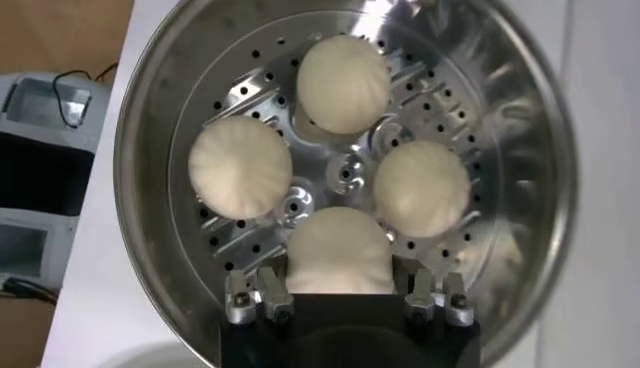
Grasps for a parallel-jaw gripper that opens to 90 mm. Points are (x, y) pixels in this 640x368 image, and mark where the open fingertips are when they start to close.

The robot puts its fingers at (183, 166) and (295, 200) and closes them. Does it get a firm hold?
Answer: No

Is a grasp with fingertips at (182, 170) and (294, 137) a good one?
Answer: No

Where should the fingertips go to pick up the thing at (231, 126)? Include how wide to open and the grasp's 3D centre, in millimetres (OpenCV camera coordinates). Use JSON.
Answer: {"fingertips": [[236, 227], [247, 113]], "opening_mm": 87, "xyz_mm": [-62, -12, 248]}

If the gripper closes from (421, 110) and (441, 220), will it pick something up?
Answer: No

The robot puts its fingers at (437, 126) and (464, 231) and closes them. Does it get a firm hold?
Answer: No

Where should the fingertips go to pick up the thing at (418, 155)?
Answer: [[404, 134], [428, 246]]

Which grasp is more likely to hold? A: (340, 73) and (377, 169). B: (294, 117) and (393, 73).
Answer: B

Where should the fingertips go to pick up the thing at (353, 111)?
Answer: [[290, 69], [393, 113]]

